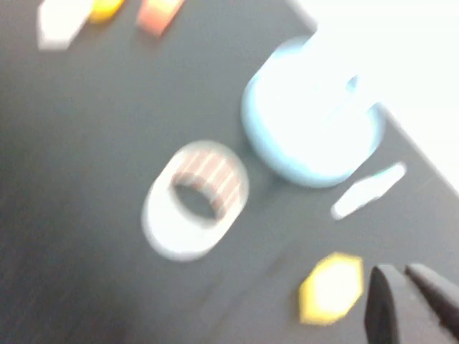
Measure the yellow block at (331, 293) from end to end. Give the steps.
True size ≈ 8.3 cm
Edge pixels: (331, 254), (331, 323)
Size in pixels = 323 - 254 = 69 px
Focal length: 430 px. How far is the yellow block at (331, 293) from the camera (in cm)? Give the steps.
Depth = focal length · true size / size in pixels = 430 · 8.3 / 69 = 51.7 cm
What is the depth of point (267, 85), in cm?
62.1
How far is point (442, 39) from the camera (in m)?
0.654
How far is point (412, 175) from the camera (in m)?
0.665
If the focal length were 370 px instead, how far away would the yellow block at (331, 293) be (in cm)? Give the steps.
Depth = focal length · true size / size in pixels = 370 · 8.3 / 69 = 44.5 cm
